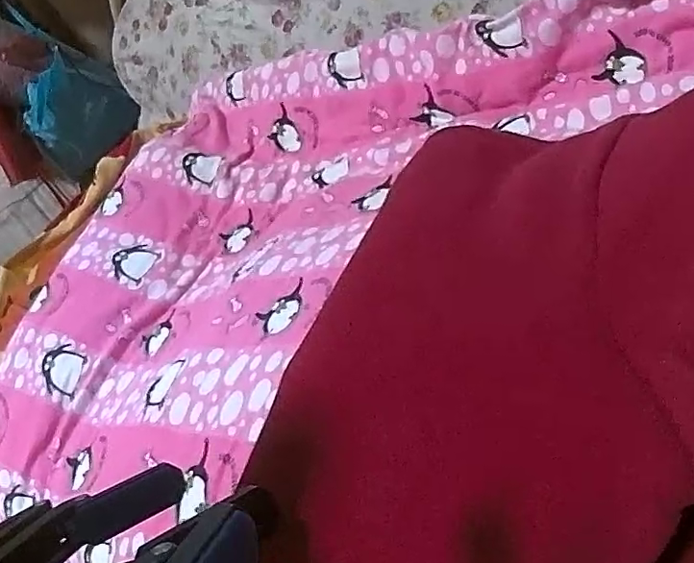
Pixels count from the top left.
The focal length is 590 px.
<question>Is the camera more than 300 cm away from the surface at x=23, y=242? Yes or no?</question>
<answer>No.</answer>
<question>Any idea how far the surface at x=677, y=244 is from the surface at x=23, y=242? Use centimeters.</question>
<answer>163.3 cm.</answer>
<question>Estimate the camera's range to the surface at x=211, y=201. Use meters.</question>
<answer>0.657 m.</answer>
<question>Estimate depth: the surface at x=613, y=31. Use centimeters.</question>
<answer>41.2 cm.</answer>
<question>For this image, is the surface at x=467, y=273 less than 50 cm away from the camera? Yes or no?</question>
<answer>Yes.</answer>
